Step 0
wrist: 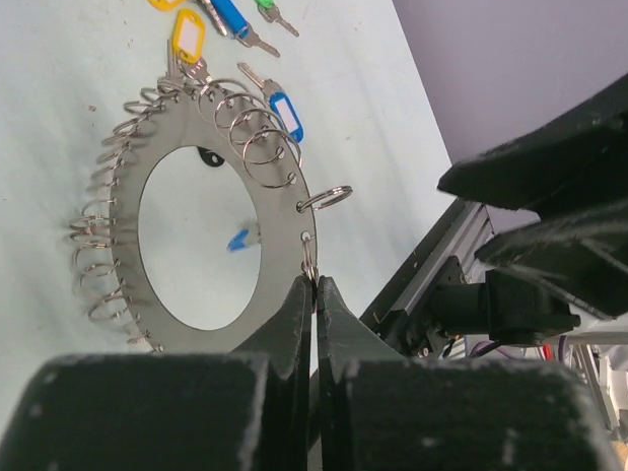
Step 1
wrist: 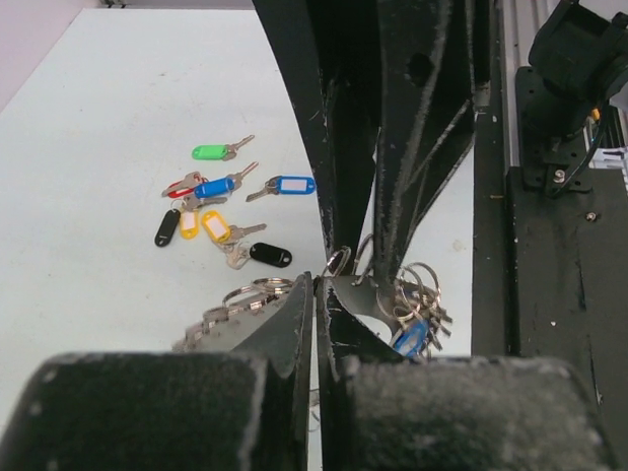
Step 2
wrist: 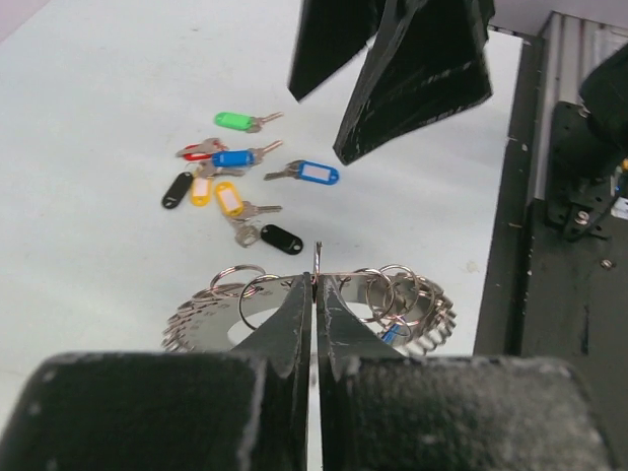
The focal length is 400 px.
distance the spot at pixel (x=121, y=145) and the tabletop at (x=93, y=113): 7.1 centimetres.
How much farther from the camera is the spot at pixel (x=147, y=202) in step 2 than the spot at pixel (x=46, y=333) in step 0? 23.6 centimetres.
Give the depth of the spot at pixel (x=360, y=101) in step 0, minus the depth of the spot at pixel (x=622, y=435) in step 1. 16.6 centimetres.
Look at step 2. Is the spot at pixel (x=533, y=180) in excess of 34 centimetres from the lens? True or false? True.
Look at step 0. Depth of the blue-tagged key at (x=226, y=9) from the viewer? 32.5 centimetres.
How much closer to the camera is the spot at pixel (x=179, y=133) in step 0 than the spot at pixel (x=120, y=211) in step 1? 31.3 centimetres.
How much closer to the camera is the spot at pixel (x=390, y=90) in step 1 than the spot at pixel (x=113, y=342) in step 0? 9.9 centimetres.
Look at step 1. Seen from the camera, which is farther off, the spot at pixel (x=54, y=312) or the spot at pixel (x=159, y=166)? The spot at pixel (x=159, y=166).
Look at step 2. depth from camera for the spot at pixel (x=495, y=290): 40.5 centimetres.
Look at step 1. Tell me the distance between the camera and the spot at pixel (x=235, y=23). 66.5 centimetres.
